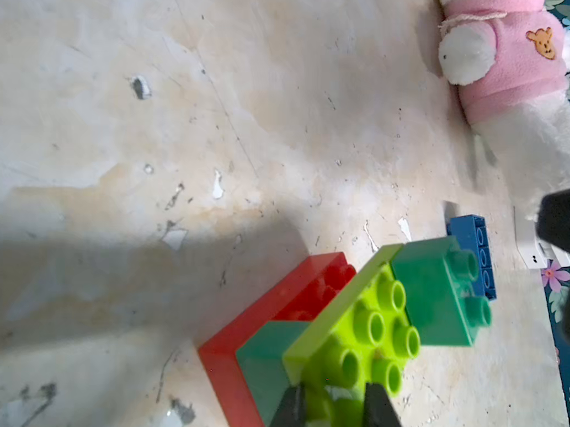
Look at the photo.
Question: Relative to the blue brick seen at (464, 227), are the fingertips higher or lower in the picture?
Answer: Lower.

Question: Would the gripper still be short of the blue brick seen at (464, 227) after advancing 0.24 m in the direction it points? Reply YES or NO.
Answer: NO.

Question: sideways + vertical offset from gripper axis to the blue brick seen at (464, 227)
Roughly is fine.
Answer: 0.09 m to the right, then 0.06 m down.

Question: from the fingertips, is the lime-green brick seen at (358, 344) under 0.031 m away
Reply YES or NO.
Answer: YES.

